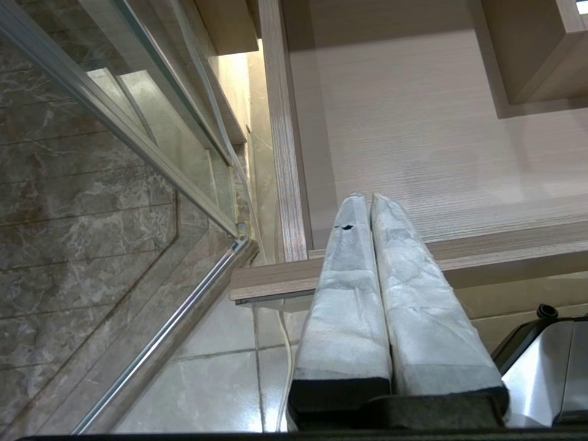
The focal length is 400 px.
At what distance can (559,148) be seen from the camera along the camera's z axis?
16.89 inches

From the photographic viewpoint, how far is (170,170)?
0.428 m

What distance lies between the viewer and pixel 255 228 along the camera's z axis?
681mm

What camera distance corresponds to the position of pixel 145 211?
711 millimetres

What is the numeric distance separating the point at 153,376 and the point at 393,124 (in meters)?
0.521

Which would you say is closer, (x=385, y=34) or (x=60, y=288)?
(x=385, y=34)

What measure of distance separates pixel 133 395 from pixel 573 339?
1.982 feet

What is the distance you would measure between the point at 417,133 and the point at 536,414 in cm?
32.0

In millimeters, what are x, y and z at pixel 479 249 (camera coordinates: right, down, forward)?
(109, 17, 225)

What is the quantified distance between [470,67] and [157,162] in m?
0.372

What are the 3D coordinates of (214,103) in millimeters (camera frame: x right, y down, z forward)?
(-113, -166, 584)

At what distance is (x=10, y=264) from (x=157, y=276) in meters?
0.246

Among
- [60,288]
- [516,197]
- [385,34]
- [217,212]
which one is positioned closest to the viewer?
[516,197]

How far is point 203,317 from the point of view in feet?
2.174

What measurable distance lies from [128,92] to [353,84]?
24.6cm

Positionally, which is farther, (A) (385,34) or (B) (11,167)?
(B) (11,167)

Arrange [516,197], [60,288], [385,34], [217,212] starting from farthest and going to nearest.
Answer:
[60,288]
[217,212]
[385,34]
[516,197]

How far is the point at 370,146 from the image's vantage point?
1.476ft

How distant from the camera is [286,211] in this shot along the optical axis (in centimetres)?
30.0

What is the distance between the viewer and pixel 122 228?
703mm

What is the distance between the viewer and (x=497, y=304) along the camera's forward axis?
0.631 metres

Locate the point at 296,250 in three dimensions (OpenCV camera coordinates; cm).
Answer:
(0.2, 2.2, 28.8)

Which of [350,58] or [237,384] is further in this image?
[237,384]
